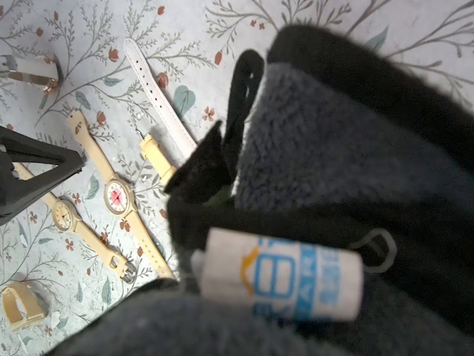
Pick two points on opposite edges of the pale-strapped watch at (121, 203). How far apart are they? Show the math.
True size ≈ 15.4 cm
Opposite edges: (78, 110), (150, 263)
Apparent size = √((150 − 78)² + (263 − 110)²) = 169 px
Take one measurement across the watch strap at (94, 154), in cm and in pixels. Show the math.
True size ≈ 7.4 cm
Opposite edges: (71, 111), (108, 180)
Apparent size = √((108 − 71)² + (180 − 111)²) = 78 px
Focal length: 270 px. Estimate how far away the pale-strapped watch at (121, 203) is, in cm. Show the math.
Distance from the camera = focal length × true size / apparent size = 270 × 15.4 / 169 = 24.6 cm
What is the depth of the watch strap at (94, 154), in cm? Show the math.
Distance from the camera = focal length × true size / apparent size = 270 × 7.4 / 78 = 25.6 cm
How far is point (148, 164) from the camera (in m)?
0.239
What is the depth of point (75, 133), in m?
0.265
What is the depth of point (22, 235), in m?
0.331
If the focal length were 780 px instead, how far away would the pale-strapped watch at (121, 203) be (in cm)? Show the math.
Distance from the camera = focal length × true size / apparent size = 780 × 15.4 / 169 = 71.1 cm
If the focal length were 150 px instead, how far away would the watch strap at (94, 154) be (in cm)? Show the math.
Distance from the camera = focal length × true size / apparent size = 150 × 7.4 / 78 = 14.2 cm
